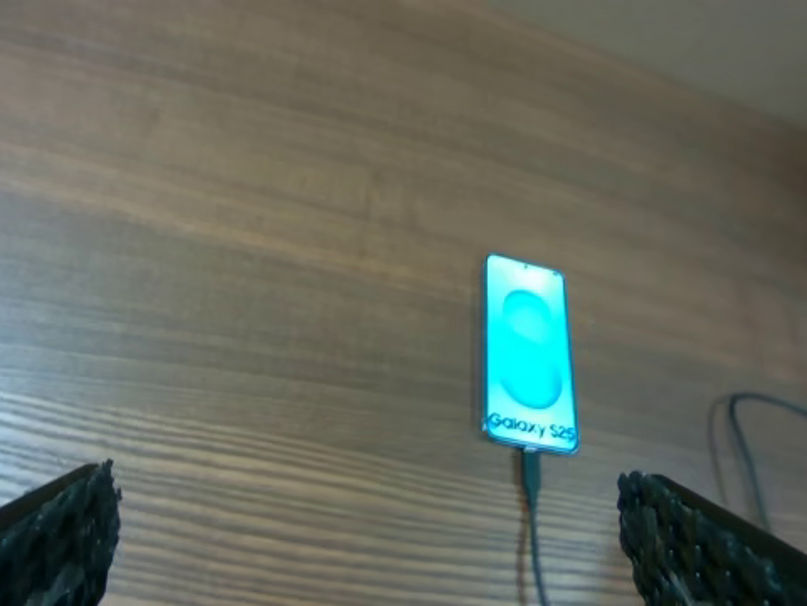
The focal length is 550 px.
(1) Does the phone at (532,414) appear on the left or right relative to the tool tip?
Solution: right
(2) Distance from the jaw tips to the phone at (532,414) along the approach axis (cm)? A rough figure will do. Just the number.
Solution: 23
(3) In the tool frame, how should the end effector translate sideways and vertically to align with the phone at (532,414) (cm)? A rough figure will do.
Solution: right: 10, down: 16
